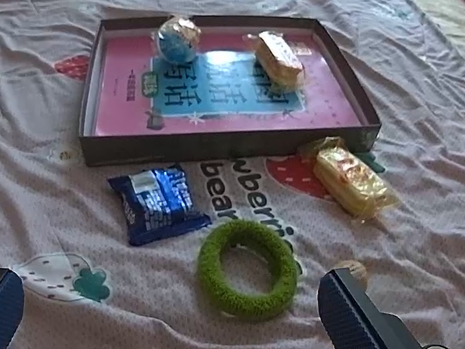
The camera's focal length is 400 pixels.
the blue packet width, estimated: 5.8 centimetres.
the dark shallow tray at [226, 148]–the blue foil ball at [177, 40] distance: 15.4 centimetres.
the yellow wrapped cake or the dark shallow tray in front: The yellow wrapped cake.
the blue foil ball range from camera: 45.2 centimetres.
distance from camera to the blue packet: 32.8 centimetres.
